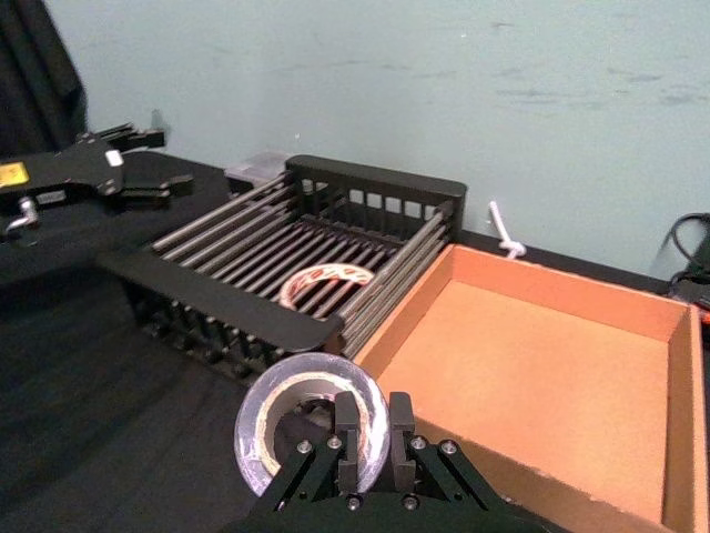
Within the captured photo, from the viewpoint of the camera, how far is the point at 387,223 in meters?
0.524

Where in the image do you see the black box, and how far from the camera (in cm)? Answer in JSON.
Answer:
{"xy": [223, 301], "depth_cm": 28.2}

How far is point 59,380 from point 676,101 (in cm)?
56.0

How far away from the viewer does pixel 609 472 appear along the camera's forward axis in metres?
0.262

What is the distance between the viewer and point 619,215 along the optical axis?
0.431 metres

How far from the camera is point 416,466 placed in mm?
154

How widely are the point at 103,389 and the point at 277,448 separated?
0.512 ft

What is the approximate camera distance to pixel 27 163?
36.2 cm

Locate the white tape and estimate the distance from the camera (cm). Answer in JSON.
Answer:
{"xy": [327, 287], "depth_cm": 41.8}

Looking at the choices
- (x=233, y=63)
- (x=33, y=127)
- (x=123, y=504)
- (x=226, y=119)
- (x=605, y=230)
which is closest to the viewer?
(x=123, y=504)

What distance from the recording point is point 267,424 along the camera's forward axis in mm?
178

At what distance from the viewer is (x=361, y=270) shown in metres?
0.414

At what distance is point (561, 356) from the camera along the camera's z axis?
0.343 meters

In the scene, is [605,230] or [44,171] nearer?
[44,171]

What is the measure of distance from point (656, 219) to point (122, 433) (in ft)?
1.613

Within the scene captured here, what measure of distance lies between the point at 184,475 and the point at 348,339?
0.135 metres

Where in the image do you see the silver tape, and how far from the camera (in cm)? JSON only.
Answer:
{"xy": [312, 426], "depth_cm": 30.1}

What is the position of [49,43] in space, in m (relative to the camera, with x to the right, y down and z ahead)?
(-0.597, -0.444, 0.839)

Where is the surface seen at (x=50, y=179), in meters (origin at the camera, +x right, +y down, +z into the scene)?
(-0.252, -0.077, 0.355)

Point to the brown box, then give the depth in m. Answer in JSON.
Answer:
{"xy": [533, 355], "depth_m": 0.346}

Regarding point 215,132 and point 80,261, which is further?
point 215,132
